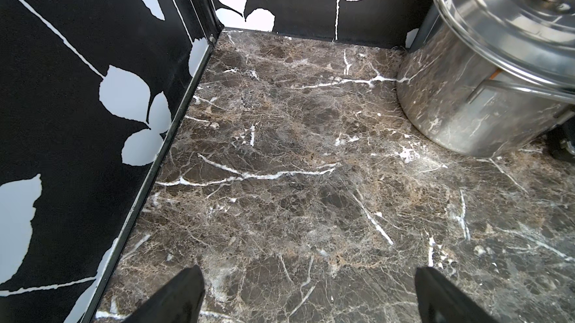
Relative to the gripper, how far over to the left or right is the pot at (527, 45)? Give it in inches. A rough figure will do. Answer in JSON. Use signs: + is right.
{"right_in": 9}
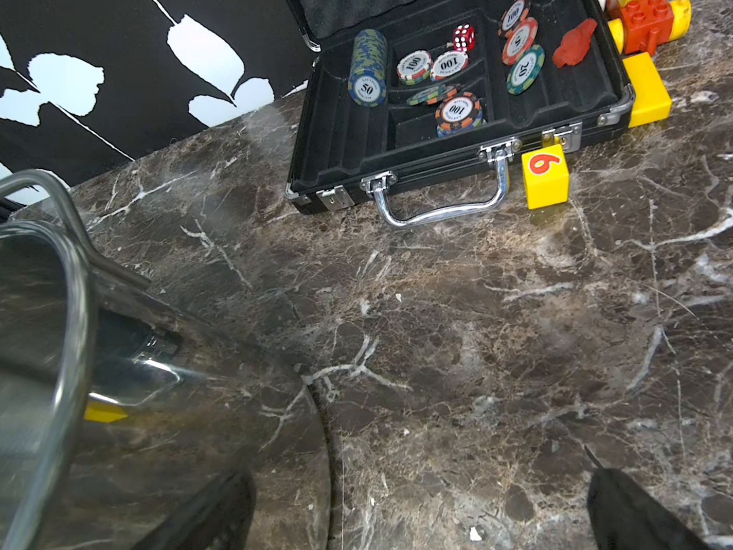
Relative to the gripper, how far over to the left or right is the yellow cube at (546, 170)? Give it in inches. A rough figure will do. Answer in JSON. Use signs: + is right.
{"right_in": 3}
